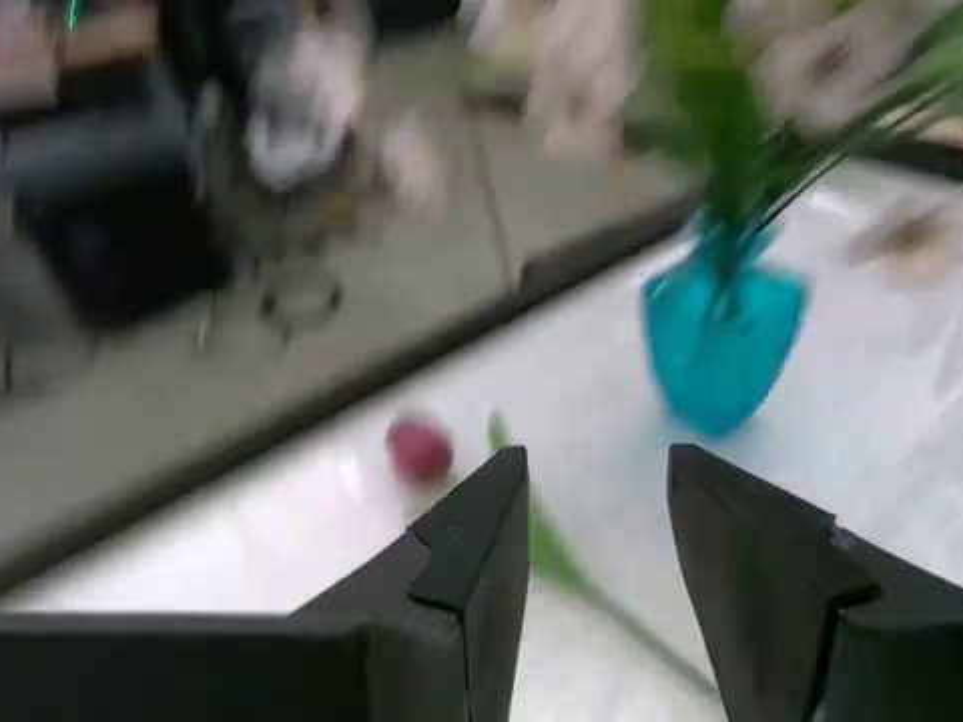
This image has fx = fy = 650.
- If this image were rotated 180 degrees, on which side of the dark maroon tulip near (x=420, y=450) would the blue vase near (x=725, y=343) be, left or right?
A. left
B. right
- A. left
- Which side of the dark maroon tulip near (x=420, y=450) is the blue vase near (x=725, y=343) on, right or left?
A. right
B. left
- A. right
